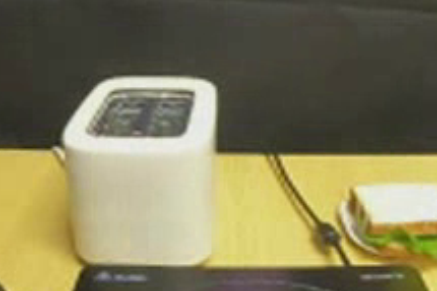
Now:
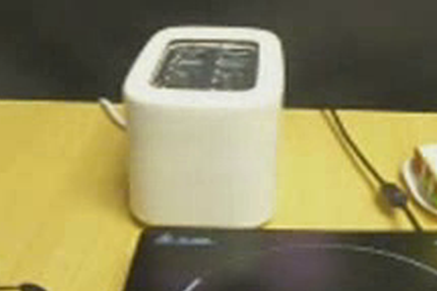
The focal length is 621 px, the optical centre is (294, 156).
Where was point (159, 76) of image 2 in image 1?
[98, 125]
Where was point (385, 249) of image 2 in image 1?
[314, 284]
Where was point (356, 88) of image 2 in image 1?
[301, 131]
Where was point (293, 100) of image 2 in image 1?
[230, 145]
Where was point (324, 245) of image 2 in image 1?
[260, 280]
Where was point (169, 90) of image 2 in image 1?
[107, 138]
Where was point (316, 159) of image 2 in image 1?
[255, 201]
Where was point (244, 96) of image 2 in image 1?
[179, 143]
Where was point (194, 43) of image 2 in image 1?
[134, 93]
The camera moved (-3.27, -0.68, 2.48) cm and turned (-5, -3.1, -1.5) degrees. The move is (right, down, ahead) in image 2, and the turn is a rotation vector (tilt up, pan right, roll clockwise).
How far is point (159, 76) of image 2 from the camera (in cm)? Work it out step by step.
Match in image 1: (98, 125)
Lens distortion: too large to triangulate
Depth by eye ≈ 50.1 cm
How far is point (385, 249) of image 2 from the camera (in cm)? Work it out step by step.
Match in image 1: (314, 284)
Lens distortion: too large to triangulate
Depth by eye ≈ 46.6 cm
